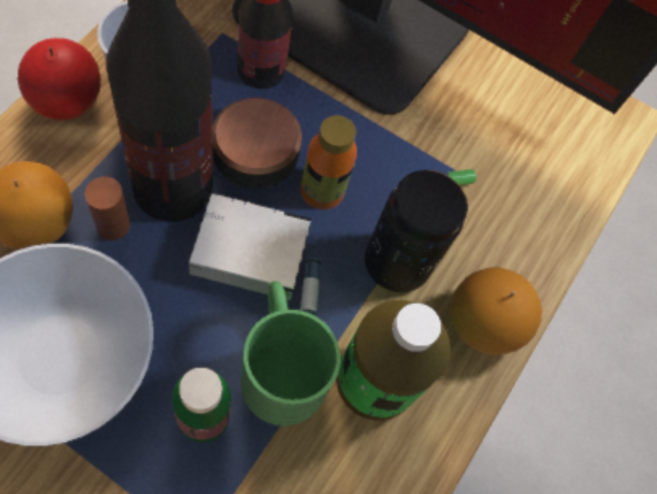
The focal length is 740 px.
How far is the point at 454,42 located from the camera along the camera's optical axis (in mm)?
799

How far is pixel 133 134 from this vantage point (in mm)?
555

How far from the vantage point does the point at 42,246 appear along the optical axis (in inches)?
23.65

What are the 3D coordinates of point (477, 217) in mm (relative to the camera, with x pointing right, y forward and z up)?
(140, 726, 29)

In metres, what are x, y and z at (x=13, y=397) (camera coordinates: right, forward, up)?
(-0.257, 0.585, -0.124)

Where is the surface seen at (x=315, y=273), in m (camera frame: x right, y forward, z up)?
(-0.012, 0.662, -0.024)

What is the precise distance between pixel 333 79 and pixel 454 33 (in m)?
0.147

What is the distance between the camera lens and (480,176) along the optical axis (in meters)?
0.745

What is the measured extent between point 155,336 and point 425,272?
237 millimetres

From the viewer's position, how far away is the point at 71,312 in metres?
0.625

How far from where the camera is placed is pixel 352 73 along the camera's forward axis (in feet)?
2.512

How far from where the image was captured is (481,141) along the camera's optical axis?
763 mm

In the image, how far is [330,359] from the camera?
591 mm

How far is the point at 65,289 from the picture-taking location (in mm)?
624
